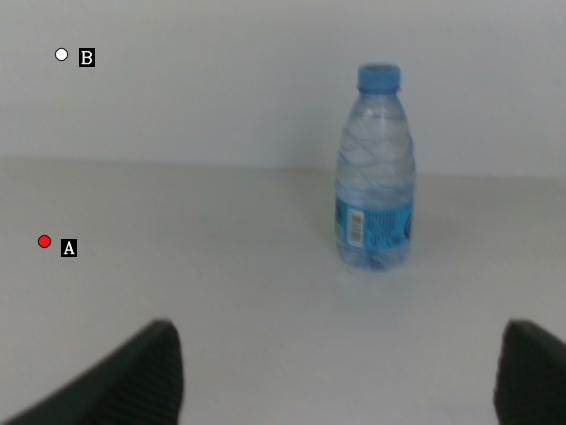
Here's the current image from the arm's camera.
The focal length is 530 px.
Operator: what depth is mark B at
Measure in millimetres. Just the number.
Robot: 643
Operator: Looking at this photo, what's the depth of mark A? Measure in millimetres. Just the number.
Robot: 516
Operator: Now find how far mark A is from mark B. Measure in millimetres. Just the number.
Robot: 249
